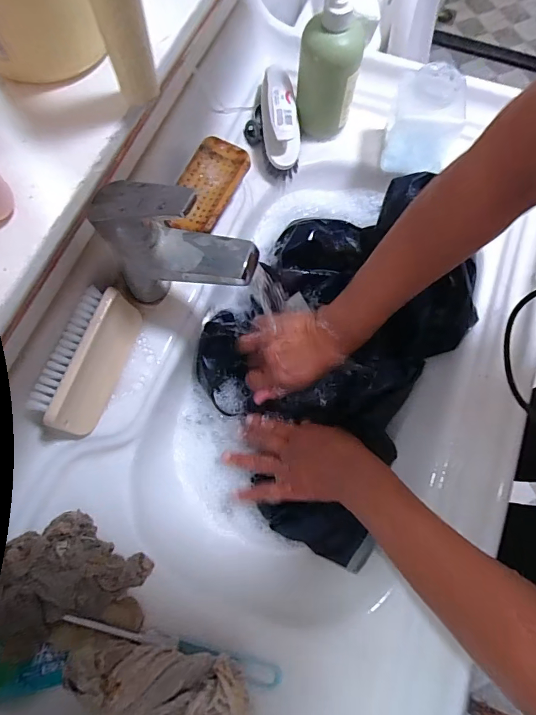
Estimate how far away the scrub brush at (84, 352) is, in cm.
41.3
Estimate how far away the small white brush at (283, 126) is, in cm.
53.1
